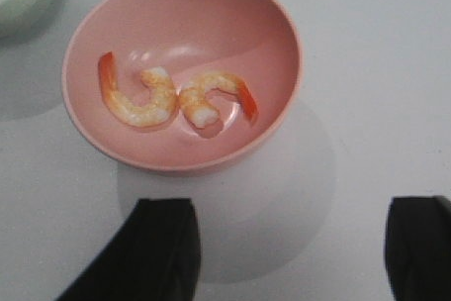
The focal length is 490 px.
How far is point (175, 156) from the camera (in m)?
0.302
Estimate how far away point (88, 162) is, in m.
0.311
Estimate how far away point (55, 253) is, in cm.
28.4
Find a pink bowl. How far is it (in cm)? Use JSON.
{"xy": [188, 22], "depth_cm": 32.6}
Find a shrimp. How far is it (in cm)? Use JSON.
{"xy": [150, 114], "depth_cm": 30.8}
